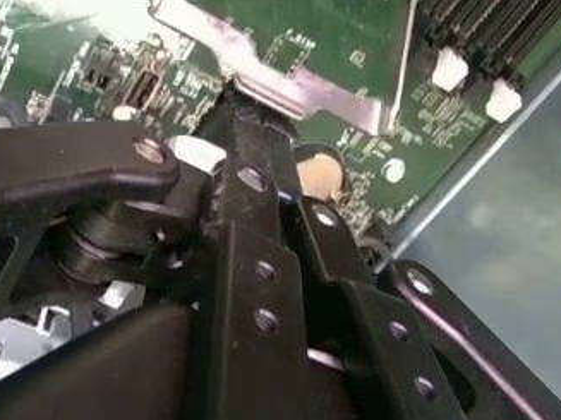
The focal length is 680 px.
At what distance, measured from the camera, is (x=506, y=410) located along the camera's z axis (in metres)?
0.105

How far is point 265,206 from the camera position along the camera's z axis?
11.7 cm

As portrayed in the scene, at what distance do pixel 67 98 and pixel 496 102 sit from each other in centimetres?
12.7

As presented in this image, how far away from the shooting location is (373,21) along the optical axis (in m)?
0.200

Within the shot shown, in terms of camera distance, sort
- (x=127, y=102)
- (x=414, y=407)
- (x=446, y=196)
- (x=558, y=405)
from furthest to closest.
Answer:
1. (x=446, y=196)
2. (x=127, y=102)
3. (x=558, y=405)
4. (x=414, y=407)

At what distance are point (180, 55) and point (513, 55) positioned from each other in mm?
98

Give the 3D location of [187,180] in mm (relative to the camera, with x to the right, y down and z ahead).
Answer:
(-17, -5, 121)

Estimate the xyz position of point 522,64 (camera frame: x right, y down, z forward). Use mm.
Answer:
(72, -44, 211)

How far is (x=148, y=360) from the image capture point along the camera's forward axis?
76mm

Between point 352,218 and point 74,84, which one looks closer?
point 74,84

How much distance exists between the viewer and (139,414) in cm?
6.9

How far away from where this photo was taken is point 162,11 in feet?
0.596

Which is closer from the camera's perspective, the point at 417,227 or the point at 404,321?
the point at 404,321

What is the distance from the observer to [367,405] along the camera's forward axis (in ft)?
0.287

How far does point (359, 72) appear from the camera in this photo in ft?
0.688

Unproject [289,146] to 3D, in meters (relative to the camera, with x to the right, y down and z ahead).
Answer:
(0.002, -0.014, 0.153)

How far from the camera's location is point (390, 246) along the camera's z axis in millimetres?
241

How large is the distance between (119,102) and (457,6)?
0.103m

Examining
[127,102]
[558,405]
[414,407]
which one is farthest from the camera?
[127,102]

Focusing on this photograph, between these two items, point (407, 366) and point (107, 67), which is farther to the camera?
point (107, 67)

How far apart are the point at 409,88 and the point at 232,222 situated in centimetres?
13.0

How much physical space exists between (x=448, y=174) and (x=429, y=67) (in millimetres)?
53
